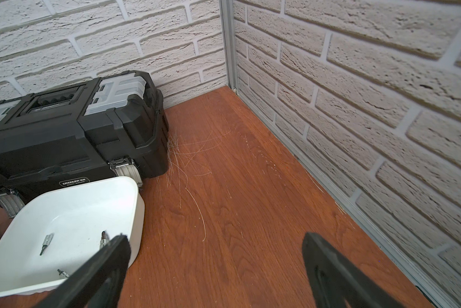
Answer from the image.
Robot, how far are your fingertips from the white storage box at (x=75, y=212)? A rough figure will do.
My estimate: 0.45 m.
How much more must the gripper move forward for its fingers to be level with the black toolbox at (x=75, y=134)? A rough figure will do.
0.23 m.
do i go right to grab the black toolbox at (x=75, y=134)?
No.
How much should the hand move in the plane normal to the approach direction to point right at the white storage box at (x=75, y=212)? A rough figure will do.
You'd move 0.31 m left and 0.22 m down.
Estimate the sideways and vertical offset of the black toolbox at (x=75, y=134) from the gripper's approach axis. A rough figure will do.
You'd move 0.25 m left and 0.05 m down.
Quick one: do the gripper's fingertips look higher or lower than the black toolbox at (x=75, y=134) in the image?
The gripper's fingertips are lower in the image.
